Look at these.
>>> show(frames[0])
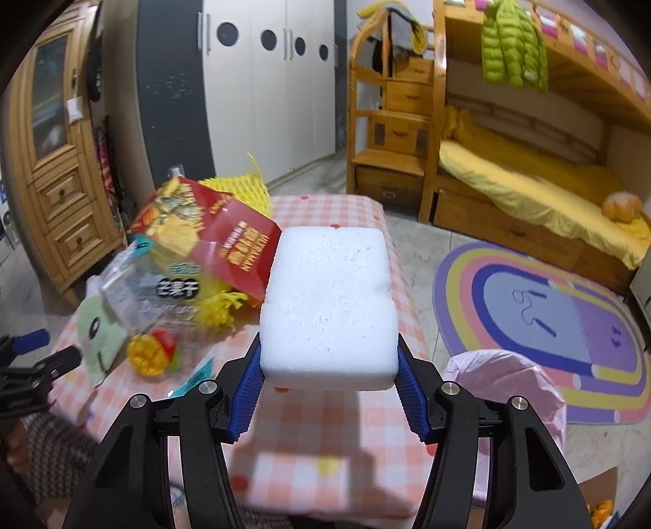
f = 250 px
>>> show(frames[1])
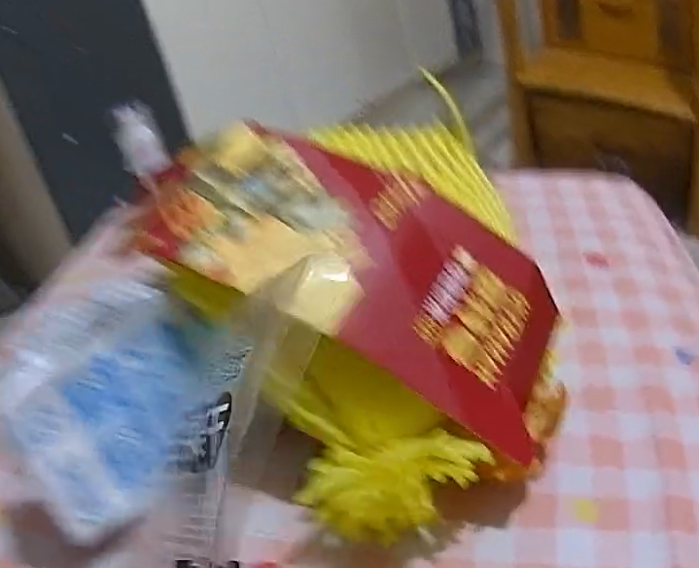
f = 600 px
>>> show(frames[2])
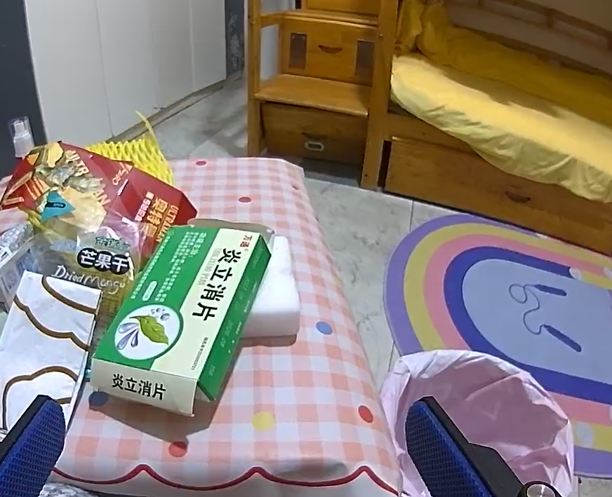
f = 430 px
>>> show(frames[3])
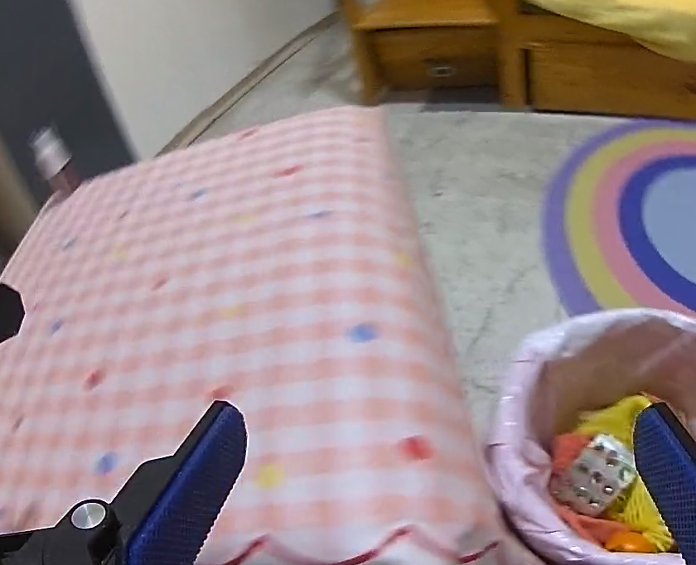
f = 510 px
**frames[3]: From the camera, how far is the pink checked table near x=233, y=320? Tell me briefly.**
I'd estimate 346 mm.

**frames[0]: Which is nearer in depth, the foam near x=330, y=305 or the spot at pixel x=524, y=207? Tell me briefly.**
It's the foam near x=330, y=305.

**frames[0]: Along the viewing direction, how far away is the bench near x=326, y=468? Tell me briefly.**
It's roughly 124 mm from the lens.

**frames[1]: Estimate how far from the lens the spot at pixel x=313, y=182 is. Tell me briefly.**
Estimated at 224 mm.

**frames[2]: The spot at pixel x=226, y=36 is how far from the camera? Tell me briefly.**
That's 2394 mm.

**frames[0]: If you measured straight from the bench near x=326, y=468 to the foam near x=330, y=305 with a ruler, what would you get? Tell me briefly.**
That's roughly 107 mm.

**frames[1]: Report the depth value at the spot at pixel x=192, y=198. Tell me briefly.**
Approximately 218 mm.

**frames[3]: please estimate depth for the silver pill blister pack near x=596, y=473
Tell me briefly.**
419 mm, roughly.

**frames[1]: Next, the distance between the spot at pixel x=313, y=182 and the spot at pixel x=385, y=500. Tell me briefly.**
approx 116 mm

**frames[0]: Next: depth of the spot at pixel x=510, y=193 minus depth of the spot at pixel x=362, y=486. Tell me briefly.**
794 mm farther.

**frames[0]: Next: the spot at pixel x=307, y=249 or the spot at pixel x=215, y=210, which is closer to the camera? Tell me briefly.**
The spot at pixel x=307, y=249 is closer to the camera.

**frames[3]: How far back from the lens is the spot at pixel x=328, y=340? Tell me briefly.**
That's 312 mm.

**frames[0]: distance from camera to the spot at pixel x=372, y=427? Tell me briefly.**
The spot at pixel x=372, y=427 sits about 147 mm away.

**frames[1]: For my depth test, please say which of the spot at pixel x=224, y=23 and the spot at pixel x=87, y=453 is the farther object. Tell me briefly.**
The spot at pixel x=224, y=23, it's more distant.

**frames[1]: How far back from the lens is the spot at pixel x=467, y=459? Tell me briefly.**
Looks like 183 mm.

